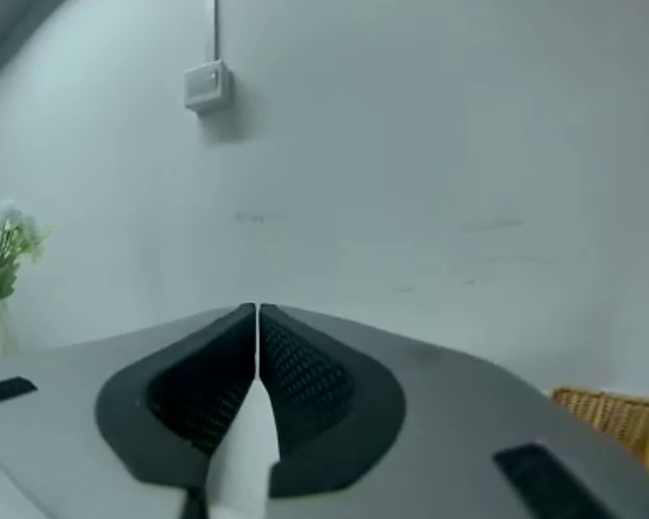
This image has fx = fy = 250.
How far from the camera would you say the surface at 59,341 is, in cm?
Depth: 58.1 cm.
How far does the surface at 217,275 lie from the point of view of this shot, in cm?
That's 47.1 cm.
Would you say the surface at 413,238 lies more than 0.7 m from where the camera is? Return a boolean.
false
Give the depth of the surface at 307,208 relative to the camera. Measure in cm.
Maybe 43.3 cm.
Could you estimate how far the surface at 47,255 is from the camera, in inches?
Somewhere near 21.0 in.
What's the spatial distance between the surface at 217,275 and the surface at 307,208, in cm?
It comes to 22.0 cm.
